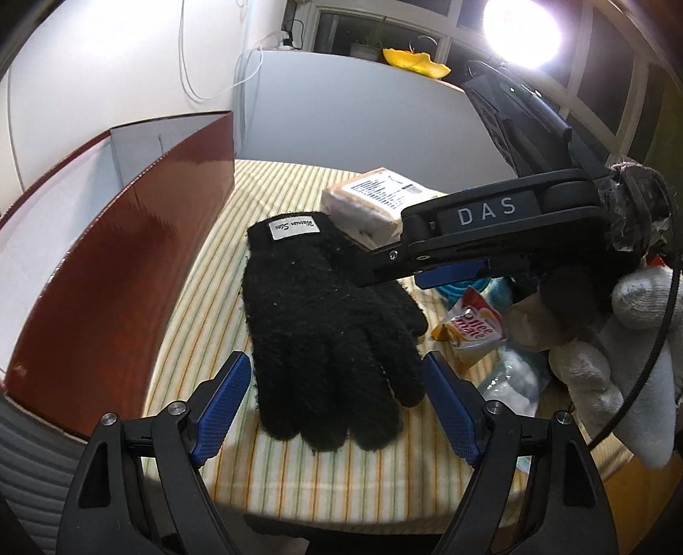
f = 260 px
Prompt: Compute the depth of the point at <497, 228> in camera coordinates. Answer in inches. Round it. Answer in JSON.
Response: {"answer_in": 3}

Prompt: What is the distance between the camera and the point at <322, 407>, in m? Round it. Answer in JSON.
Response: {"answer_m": 0.13}

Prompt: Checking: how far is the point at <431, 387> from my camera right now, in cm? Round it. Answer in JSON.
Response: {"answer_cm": 10}

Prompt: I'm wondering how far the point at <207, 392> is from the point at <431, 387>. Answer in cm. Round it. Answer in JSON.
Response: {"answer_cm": 9}

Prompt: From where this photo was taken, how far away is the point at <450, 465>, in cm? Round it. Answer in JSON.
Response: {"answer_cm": 12}

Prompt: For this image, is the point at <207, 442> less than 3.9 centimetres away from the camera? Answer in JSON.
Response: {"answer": false}

